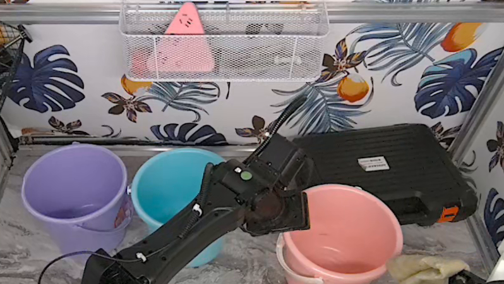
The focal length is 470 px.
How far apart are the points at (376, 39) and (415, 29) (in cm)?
8.0
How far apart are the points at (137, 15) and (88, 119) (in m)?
0.386
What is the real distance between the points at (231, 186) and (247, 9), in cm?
46.8
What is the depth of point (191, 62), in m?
0.899
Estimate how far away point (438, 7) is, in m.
0.958
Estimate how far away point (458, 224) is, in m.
1.086
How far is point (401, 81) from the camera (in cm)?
110.7
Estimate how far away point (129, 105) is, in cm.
117.8
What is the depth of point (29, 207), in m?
0.898
